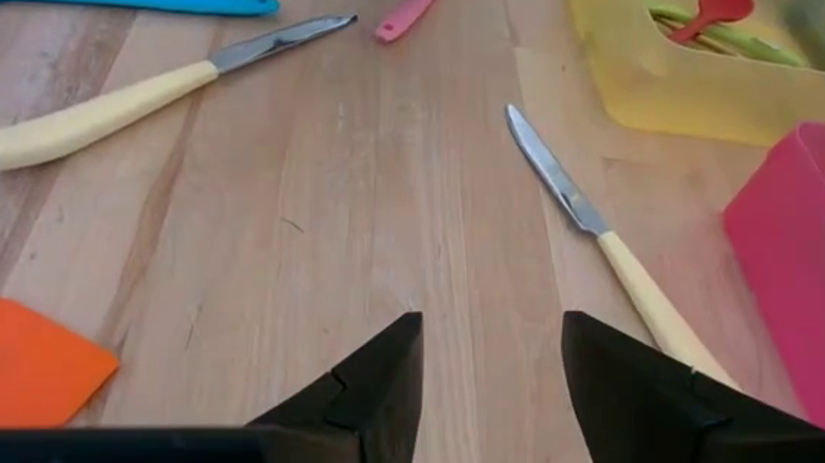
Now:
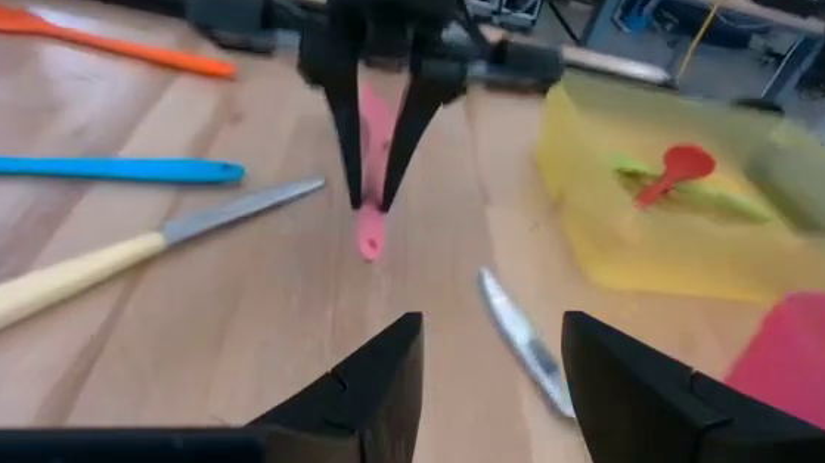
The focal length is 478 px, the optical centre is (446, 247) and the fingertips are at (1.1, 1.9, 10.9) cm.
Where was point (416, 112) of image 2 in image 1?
out of view
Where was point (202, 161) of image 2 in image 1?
out of view
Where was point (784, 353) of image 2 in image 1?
[786, 186]
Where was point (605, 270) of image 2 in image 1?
[628, 111]
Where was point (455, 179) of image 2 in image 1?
[486, 19]
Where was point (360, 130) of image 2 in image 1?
out of view
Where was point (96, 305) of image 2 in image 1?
[167, 128]
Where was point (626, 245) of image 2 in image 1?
[651, 83]
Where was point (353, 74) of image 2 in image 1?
out of view
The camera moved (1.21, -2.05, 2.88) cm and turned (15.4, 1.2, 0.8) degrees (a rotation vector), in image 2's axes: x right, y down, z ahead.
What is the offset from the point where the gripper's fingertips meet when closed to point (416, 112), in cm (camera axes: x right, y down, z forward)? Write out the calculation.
In image 1: out of view, so can't triangulate
Estimated depth ≈ 24.3 cm
Right of the camera = (x - centre x) × depth / focal length = (416 - 446) × 24.3 / 478 = -1.5 cm
Down from the camera = (y - centre y) × depth / focal length = (112 - 247) × 24.3 / 478 = -6.9 cm
Offset = (right, down, depth) - fingertips = (-1.5, -6.9, 24.3) - (1.1, 1.9, 10.9) = (-2.6, -8.8, 13.4) cm
Would the fingertips close on that exact spot? no
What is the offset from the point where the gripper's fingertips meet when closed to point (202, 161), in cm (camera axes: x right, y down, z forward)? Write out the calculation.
In image 1: out of view, so can't triangulate
Estimated depth ≈ 28.8 cm
Right of the camera = (x - centre x) × depth / focal length = (202 - 446) × 28.8 / 478 = -14.7 cm
Down from the camera = (y - centre y) × depth / focal length = (161 - 247) × 28.8 / 478 = -5.2 cm
Offset = (right, down, depth) - fingertips = (-14.7, -5.2, 28.8) - (1.1, 1.9, 10.9) = (-15.8, -7.1, 17.9) cm
Would the fingertips close on that exact spot? no
